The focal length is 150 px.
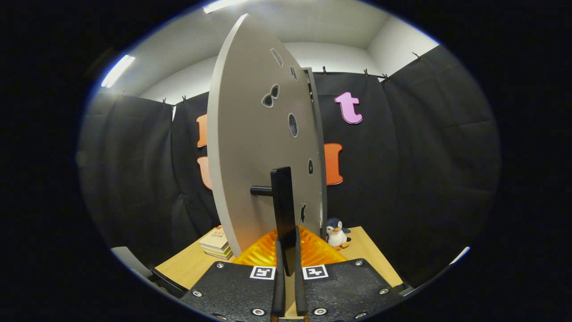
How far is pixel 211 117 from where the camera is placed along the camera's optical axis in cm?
9.7

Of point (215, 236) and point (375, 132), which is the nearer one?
point (215, 236)

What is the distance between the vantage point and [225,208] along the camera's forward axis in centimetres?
10.1

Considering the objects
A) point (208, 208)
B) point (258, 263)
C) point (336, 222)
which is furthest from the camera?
point (208, 208)

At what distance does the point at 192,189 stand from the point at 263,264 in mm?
1186

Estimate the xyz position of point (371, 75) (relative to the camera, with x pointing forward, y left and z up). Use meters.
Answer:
(0.821, -0.664, 0.856)

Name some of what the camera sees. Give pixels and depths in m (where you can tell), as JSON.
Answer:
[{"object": "small penguin toy", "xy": [336, 235], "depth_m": 0.630}, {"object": "short black stub", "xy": [261, 191]}, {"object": "wooden table", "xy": [372, 257], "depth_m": 0.465}, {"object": "shoe cabinet door", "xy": [250, 147]}]

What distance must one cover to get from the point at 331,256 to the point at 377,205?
1.00 metres

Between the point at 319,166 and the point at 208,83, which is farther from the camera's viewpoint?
the point at 208,83

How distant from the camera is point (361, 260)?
6.3cm

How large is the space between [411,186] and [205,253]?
1419 millimetres

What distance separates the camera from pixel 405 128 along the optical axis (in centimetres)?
78.6

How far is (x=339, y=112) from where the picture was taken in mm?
860

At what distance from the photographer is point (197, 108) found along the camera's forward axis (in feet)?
3.17

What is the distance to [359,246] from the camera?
591mm

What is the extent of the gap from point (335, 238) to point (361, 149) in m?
0.63

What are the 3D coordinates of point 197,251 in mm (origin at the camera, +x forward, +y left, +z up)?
(589, 549, -574)

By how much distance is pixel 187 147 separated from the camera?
0.97 metres
